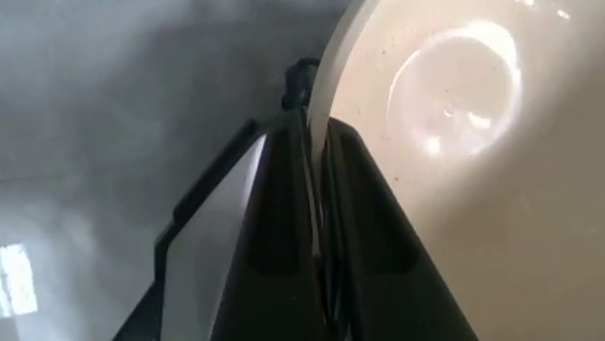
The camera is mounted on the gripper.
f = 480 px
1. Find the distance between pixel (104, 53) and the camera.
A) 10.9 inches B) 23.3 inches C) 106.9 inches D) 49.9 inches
B
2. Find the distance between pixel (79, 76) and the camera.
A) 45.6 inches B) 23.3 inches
B
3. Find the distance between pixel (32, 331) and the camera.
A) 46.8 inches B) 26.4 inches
B
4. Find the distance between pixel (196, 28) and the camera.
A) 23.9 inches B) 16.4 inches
A
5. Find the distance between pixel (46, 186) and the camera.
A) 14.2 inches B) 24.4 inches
B
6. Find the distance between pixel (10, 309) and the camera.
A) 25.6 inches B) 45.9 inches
A
